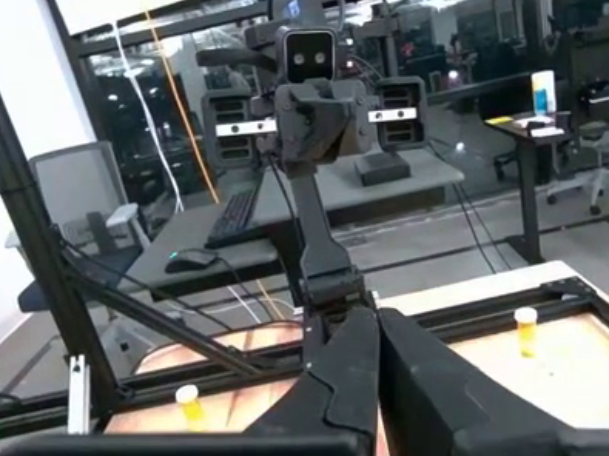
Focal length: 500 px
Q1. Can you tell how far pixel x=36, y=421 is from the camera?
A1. 0.8 m

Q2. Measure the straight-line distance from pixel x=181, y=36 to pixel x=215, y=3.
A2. 0.3 m

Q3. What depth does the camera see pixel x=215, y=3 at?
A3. 3.4 m

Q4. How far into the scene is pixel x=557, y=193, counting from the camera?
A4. 3.4 m

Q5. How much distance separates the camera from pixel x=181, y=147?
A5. 3.7 m

